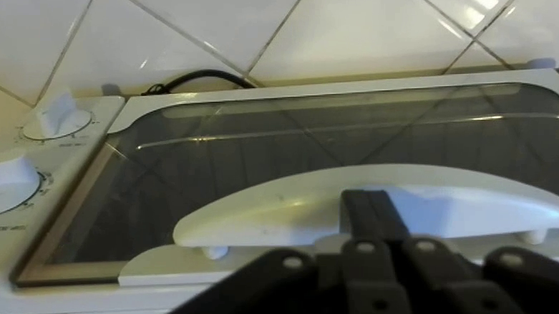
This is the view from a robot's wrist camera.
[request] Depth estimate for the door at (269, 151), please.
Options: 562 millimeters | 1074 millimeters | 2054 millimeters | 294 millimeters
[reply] 294 millimeters
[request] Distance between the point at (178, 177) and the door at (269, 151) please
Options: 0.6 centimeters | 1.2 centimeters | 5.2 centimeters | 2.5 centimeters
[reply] 5.2 centimeters
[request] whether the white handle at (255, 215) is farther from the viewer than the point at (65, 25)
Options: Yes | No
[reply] No
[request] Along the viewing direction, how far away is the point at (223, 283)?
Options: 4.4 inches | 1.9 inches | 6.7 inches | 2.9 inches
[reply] 4.4 inches
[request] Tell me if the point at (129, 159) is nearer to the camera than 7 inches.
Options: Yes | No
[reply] No
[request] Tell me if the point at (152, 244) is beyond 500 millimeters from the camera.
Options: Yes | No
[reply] No
